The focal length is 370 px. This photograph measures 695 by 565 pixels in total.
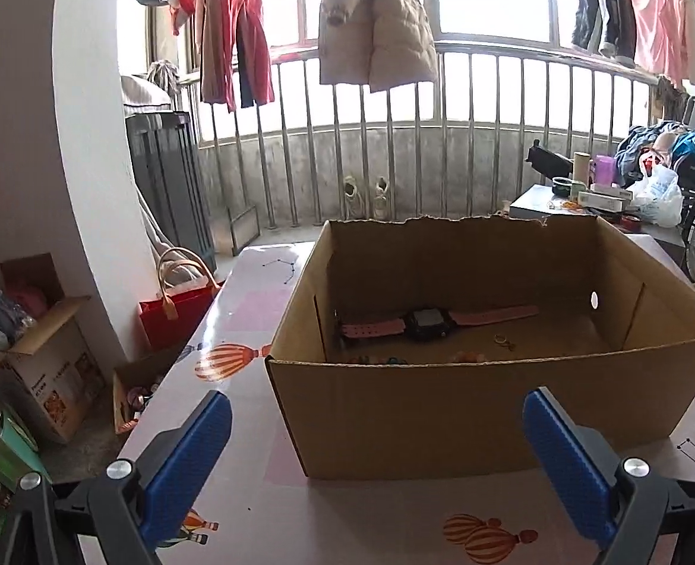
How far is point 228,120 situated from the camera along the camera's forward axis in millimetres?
1952

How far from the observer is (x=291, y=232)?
210.5 centimetres

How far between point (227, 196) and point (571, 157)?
6.892 feet

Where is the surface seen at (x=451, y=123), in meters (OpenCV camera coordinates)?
(0.552, -0.871, 1.803)

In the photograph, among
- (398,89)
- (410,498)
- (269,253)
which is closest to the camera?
(410,498)

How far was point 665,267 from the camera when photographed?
0.214m

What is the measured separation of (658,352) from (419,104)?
1918 millimetres

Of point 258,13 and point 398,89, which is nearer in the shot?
point 258,13

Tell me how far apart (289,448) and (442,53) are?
1.962 metres

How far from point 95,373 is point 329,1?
148.6cm

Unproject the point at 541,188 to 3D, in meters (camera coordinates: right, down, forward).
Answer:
(0.681, -0.341, 1.136)

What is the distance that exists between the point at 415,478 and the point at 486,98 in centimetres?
198.8

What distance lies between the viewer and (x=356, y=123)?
6.165 feet

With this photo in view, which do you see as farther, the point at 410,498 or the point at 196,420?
the point at 410,498

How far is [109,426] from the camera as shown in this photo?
855 millimetres

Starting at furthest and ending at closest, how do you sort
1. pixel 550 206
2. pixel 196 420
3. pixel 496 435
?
pixel 550 206, pixel 496 435, pixel 196 420

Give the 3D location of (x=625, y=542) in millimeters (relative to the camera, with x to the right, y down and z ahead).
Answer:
(47, 46, 37)

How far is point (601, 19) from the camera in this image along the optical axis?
1111 mm

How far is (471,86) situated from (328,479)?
1.980 m

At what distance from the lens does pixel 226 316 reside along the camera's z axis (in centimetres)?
44.1

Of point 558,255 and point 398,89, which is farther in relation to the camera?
point 398,89

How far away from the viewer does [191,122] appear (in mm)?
1359

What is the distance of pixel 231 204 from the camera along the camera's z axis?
2198 millimetres
